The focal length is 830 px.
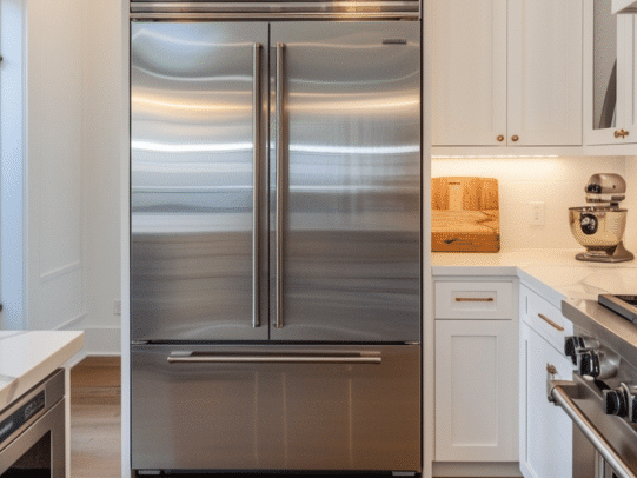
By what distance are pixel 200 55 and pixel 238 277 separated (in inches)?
33.3

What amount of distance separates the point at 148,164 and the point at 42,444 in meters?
1.65

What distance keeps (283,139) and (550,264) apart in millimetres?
1114

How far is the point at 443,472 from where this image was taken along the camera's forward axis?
3307 mm

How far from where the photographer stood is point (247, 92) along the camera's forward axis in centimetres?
310

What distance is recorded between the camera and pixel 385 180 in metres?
3.13

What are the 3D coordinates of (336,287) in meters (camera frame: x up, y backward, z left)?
(-0.18, -3.15, -0.07)

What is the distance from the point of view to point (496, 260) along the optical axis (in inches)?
130

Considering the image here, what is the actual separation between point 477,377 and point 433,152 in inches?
36.1

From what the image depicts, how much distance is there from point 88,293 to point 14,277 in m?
0.80

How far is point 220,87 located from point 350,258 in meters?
0.81

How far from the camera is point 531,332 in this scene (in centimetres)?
296

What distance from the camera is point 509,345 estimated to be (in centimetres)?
320

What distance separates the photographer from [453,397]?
3231mm

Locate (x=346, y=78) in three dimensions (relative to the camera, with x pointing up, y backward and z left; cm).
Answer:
(60, -310, -11)

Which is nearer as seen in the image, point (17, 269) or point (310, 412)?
point (310, 412)

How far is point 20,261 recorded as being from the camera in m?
4.68

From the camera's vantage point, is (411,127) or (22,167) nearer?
(411,127)

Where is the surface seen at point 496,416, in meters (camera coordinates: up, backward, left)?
(-0.69, -3.23, -0.69)

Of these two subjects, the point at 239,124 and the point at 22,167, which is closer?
the point at 239,124

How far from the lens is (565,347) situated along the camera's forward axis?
2173 mm
